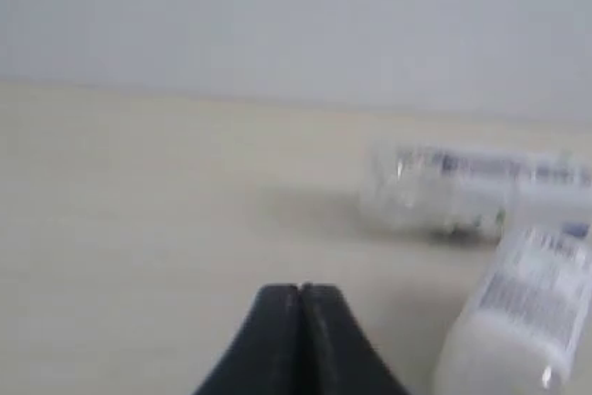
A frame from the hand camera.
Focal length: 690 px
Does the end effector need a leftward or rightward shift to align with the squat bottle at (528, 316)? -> right
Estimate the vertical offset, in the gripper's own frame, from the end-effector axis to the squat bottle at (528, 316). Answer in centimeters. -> down 13.6 cm
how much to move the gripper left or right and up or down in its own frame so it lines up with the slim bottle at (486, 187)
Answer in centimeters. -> right 13.4 cm; down 13.1 cm
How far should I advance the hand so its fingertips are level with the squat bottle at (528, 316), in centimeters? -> 20.9 cm
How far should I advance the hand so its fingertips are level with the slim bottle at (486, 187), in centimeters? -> 36.2 cm
